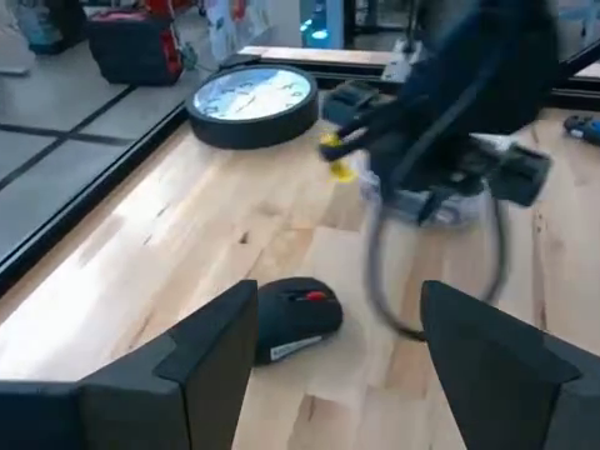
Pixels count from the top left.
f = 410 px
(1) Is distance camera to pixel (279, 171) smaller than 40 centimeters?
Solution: no
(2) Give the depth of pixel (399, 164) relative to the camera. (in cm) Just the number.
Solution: 26.8
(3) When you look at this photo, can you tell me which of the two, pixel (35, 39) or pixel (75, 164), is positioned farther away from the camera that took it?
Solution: pixel (35, 39)
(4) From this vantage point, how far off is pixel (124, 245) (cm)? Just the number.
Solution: 44.9
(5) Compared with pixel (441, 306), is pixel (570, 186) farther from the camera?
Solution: yes
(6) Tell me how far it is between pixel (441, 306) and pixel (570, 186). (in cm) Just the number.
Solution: 46.3
